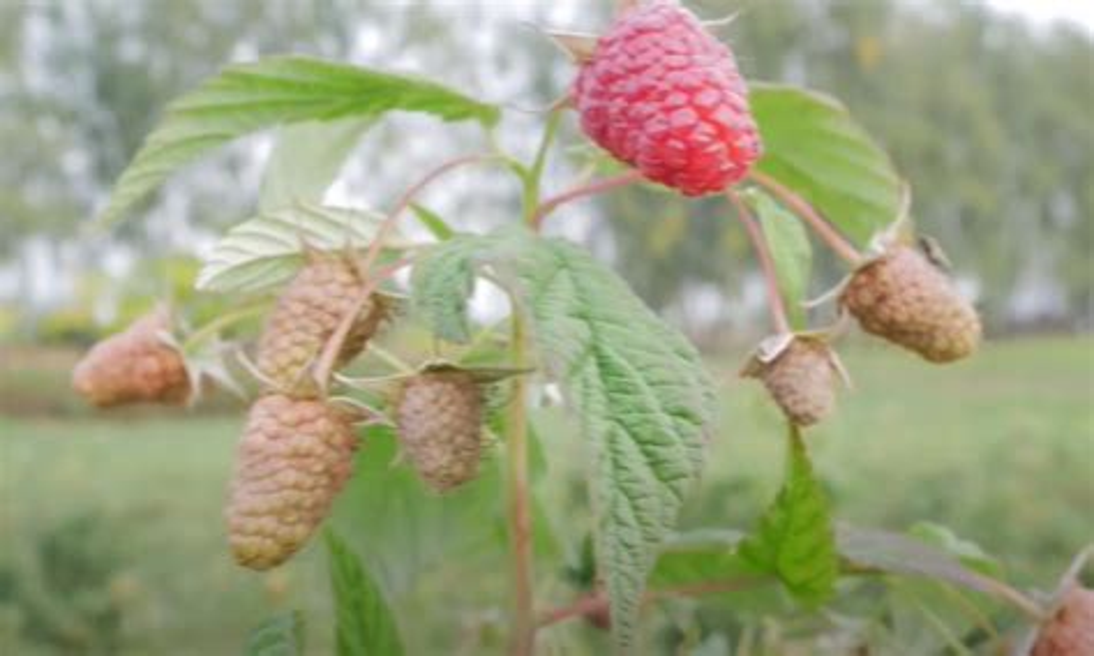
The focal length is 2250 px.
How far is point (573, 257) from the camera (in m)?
0.29
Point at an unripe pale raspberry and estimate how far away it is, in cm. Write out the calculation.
Pixel: (287, 476)
Edges: (248, 567), (319, 400)
Size in pixels = sqrt((319 - 248)^2 + (567 - 400)^2) = 181 px
Actual size ≈ 2.3 cm
Distance = focal length * actual size / size in pixels = 2250 * 2.3 / 181 = 28.6 cm
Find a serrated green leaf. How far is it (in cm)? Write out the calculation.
Pixel: (603, 389)
Edges: (511, 232), (668, 527)
Size in pixels = sqrt((668 - 511)^2 + (527 - 232)^2) = 334 px
Actual size ≈ 4.1 cm
Distance = focal length * actual size / size in pixels = 2250 * 4.1 / 334 = 27.6 cm
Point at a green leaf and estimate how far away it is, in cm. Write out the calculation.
Pixel: (275, 107)
Edges: (123, 172), (497, 107)
Size in pixels = sqrt((497 - 123)^2 + (172 - 107)^2) = 380 px
Actual size ≈ 5.7 cm
Distance = focal length * actual size / size in pixels = 2250 * 5.7 / 380 = 33.8 cm
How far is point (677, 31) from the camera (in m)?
0.29
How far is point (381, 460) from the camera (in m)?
0.36
